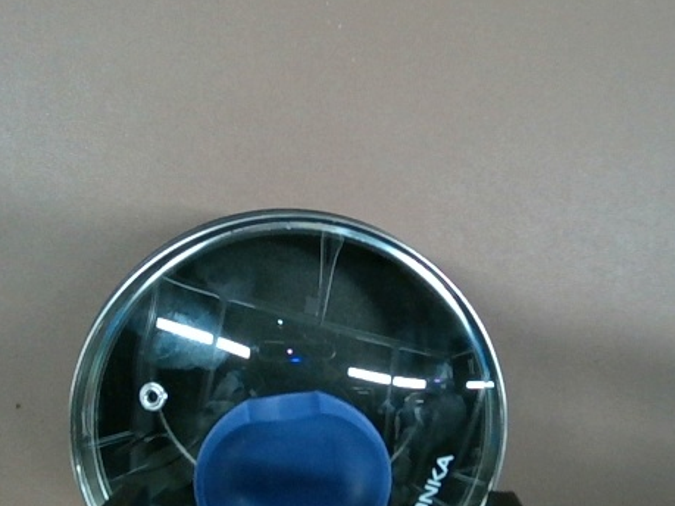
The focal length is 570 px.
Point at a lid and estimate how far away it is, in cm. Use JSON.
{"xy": [286, 374], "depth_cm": 25.2}
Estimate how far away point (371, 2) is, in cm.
28.7
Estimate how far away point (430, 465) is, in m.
0.240
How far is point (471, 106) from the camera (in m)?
0.297
